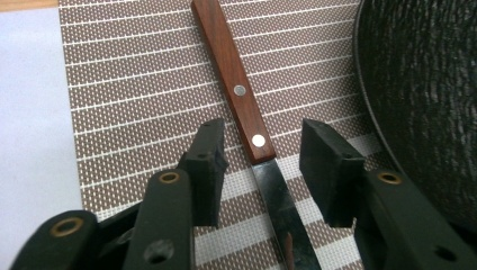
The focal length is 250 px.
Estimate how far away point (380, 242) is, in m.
0.062
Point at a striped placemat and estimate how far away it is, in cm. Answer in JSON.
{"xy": [144, 91], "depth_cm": 12.5}
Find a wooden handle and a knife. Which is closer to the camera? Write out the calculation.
Wooden handle: pixel (209, 16), depth ≈ 13.3 cm
Knife: pixel (297, 250), depth ≈ 10.8 cm
Depths: 10.8 < 13.3
Closer: knife
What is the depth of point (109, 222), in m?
0.065
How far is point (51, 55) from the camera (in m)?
0.124
